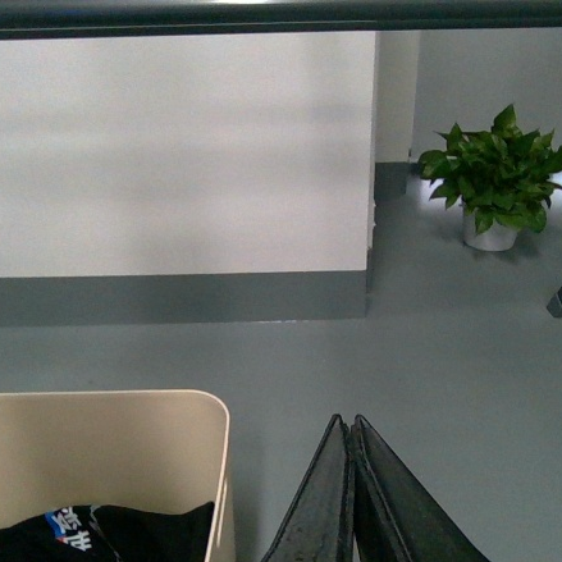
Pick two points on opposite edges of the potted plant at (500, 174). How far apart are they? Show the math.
Actual span ≈ 31.2 cm
Opposite edges: (462, 203), (554, 133)
Span in the image = √((554 - 462)² + (203 - 133)²) = 116 px
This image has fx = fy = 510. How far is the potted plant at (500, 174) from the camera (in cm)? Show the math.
Depth = focal length × actual span / span in the image = 510 × 31.2 / 116 = 137.2 cm
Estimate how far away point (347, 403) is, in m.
0.892
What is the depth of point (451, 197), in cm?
137.5
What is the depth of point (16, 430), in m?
0.580
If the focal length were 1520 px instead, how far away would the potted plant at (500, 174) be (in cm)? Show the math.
Depth = focal length × actual span / span in the image = 1520 × 31.2 / 116 = 408.8 cm
